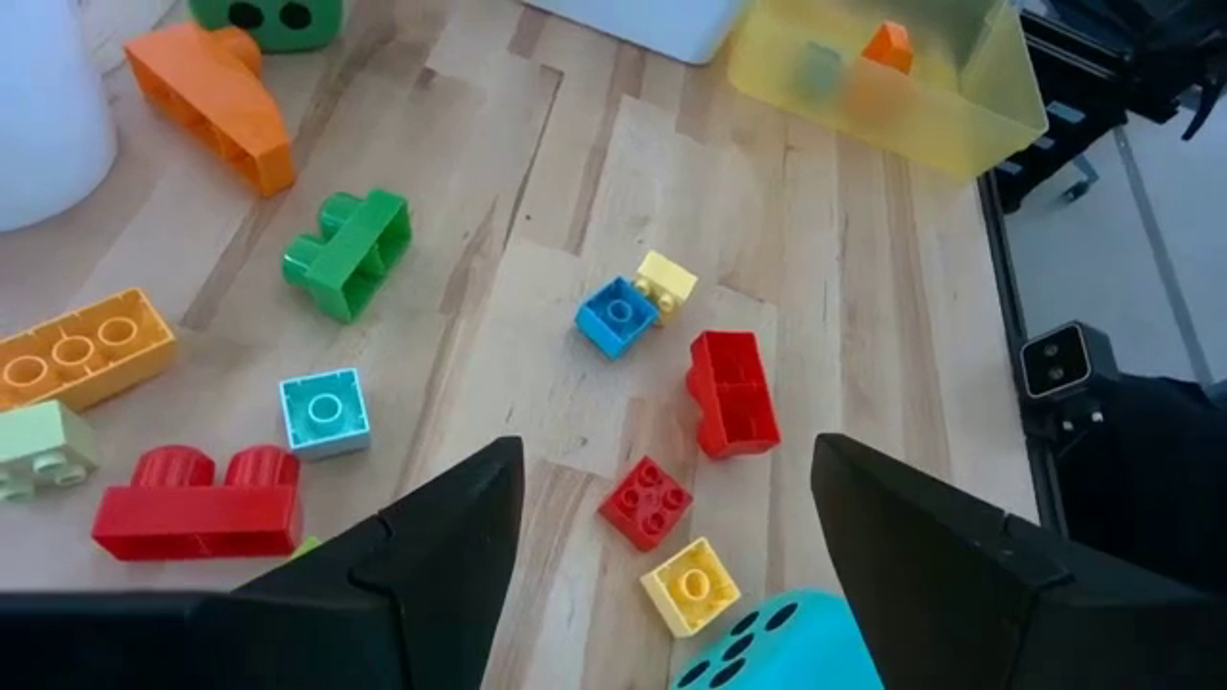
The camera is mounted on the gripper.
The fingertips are 0.200 meters off the tabletop.
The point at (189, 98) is 0.032 meters above the tabletop.
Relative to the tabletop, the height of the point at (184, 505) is 0.034 meters.
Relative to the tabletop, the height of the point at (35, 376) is 0.016 meters.
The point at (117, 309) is 0.021 meters above the tabletop.
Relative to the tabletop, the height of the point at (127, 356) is 0.018 meters.
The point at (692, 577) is 0.016 meters above the tabletop.
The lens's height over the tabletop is 0.299 meters.
